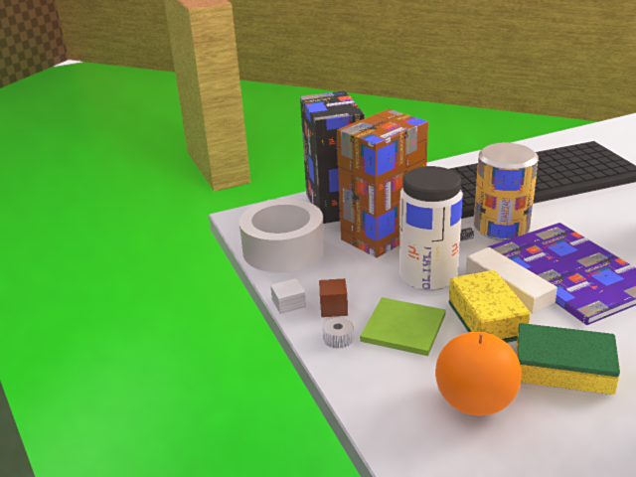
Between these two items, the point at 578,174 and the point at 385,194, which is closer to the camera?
the point at 385,194

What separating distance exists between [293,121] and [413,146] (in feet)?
9.935

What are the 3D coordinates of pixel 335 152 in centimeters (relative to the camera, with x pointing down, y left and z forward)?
(-11.4, -2.3, 96.3)

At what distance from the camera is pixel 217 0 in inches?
113.98

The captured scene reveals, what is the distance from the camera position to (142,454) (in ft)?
6.258

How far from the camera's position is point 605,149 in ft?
3.731

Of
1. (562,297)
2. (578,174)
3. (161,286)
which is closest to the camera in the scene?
(562,297)

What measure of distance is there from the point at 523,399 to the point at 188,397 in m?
1.530

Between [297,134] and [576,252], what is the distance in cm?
290.3

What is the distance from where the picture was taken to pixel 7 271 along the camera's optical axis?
107.01 inches

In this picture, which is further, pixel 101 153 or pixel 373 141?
pixel 101 153

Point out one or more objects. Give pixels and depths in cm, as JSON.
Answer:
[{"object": "can", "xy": [505, 190], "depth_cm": 91.1}]

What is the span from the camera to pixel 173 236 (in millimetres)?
2887

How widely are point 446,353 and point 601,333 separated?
0.180m

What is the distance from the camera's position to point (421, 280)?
851mm

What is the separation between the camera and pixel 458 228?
831 millimetres

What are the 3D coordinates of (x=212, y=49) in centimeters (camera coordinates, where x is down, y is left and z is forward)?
(-75.9, 42.4, 290.5)

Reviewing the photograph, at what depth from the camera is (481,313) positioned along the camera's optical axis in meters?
0.761
